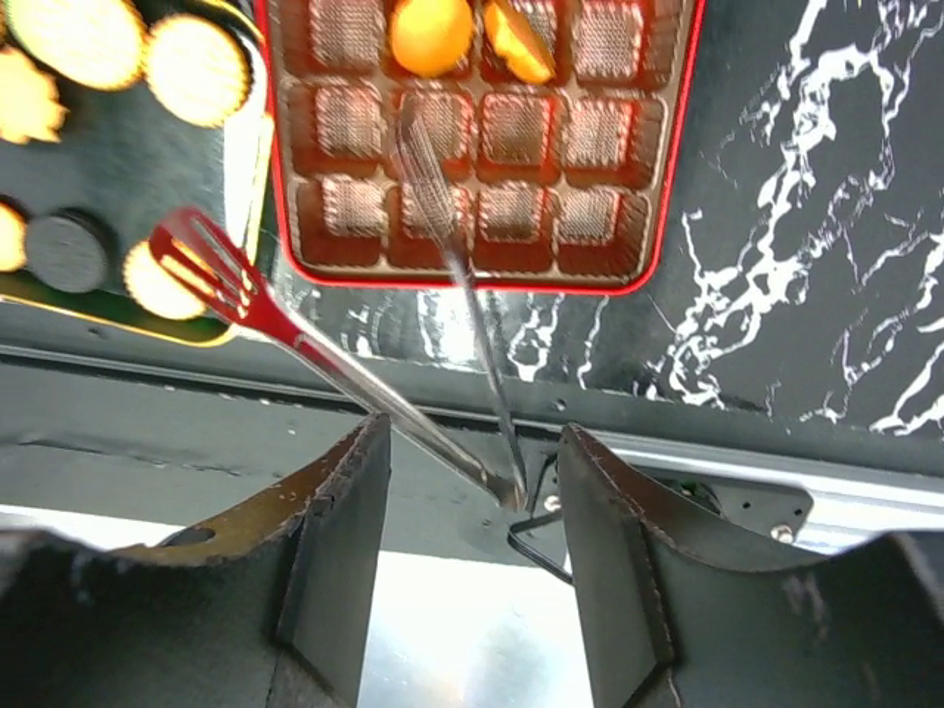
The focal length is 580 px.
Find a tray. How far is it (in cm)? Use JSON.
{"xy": [558, 168], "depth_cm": 30.8}
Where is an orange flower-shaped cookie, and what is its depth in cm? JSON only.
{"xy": [31, 111], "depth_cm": 28.4}
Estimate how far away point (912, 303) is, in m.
0.35
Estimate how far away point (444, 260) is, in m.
0.30
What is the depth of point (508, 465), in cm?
40.5
